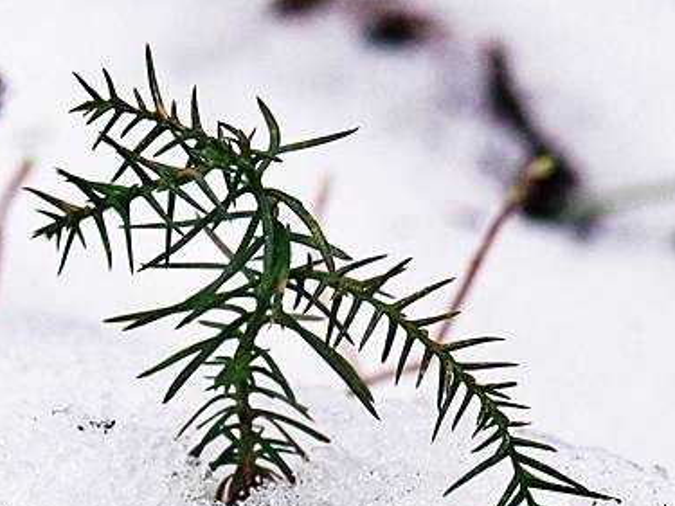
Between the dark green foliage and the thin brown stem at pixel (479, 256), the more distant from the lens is the thin brown stem.
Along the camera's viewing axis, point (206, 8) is twenty-three inches out.
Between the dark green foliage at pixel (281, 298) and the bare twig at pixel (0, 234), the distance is six inches.
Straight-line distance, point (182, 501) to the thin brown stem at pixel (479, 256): four inches.
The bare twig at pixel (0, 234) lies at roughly nineteen inches from the camera.
